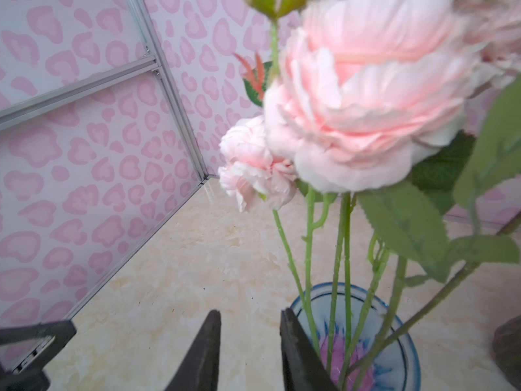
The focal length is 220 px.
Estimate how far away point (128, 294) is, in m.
0.531
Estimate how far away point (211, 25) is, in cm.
54.1
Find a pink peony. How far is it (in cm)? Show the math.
Pixel: (254, 174)
Endpoints: (229, 130), (277, 208)
Size in pixels = √((277 - 229)² + (208 - 130)²) = 92 px
Actual size ≈ 6.2 cm
Distance = focal length · actual size / size in pixels = 220 · 6.2 / 92 = 14.8 cm
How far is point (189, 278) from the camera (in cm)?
52.4
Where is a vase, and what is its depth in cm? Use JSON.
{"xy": [392, 373], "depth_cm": 16.8}
